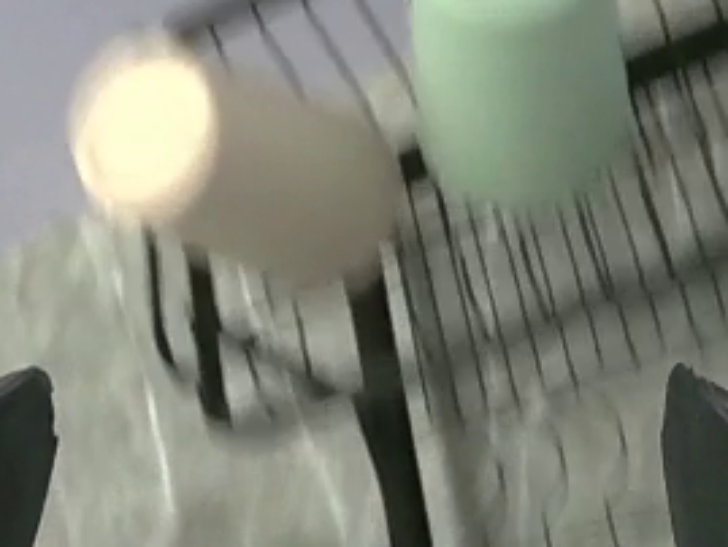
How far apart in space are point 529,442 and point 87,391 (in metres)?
0.35

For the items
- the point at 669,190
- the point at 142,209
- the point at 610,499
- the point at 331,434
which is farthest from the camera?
the point at 331,434

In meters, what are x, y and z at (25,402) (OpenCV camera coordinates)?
(-0.045, 0.017, 0.143)

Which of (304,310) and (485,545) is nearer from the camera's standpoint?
(485,545)

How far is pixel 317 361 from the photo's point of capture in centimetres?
70.2

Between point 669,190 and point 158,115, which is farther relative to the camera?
point 669,190

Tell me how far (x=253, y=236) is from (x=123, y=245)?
17.75 inches

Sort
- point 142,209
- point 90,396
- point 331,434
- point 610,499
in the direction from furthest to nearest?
point 90,396, point 331,434, point 610,499, point 142,209

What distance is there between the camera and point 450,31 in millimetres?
331

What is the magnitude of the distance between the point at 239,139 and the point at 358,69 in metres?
0.41

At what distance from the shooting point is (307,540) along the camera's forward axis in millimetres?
661

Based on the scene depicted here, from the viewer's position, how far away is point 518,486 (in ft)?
1.99

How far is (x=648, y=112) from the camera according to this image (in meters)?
0.65

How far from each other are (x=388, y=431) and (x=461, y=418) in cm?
6.5

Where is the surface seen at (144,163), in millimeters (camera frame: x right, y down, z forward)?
(-74, -37, 360)

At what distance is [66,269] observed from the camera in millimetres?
843

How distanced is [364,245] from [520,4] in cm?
15.2

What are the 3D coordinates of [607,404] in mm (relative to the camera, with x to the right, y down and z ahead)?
(137, 74, 597)

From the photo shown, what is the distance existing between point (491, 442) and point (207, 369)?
0.25m

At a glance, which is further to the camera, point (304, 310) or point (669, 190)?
point (304, 310)

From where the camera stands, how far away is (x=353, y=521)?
651 millimetres

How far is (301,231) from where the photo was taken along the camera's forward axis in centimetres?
40.7

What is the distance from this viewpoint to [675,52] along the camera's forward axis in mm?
596
